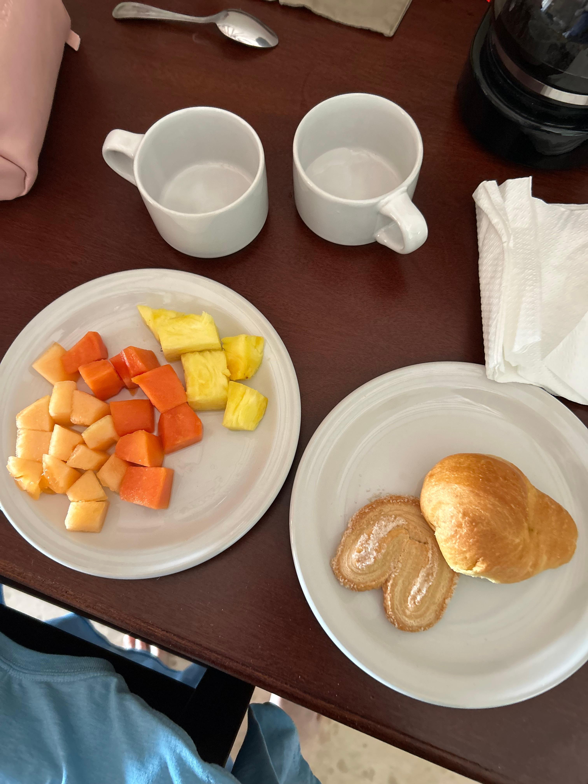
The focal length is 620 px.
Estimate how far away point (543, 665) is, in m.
0.381
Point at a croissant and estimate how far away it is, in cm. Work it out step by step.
Position in the image: (494, 520)
Opposite edges: (425, 479), (568, 560)
Apparent size = sqrt((568 - 425)^2 + (560 - 479)^2) = 164 px
Actual size: about 10.3 cm
Depth = focal length * actual size / apparent size = 620 * 10.3 / 164 = 38.9 cm
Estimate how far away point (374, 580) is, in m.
0.391
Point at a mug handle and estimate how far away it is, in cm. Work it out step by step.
Position in the image: (401, 223)
Opposite edges: (395, 191), (408, 252)
Apparent size = sqrt((408 - 395)^2 + (252 - 191)^2) = 62 px
Actual size: about 4.0 cm
Depth = focal length * actual size / apparent size = 620 * 4.0 / 62 = 40.0 cm
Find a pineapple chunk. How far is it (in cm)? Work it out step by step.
Position in the image: (206, 379)
Opposite edges: (202, 351), (210, 410)
Apparent size = sqrt((210 - 202)^2 + (410 - 351)^2) = 60 px
Actual size: about 4.1 cm
Depth = focal length * actual size / apparent size = 620 * 4.1 / 60 = 42.4 cm
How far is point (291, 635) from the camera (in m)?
0.397
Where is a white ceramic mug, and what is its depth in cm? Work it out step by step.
Position in the image: (196, 178)
Opposite edges: (111, 131), (260, 230)
Apparent size = sqrt((260 - 111)^2 + (230 - 131)^2) = 179 px
Actual size: about 12.9 cm
Depth = focal length * actual size / apparent size = 620 * 12.9 / 179 = 44.7 cm
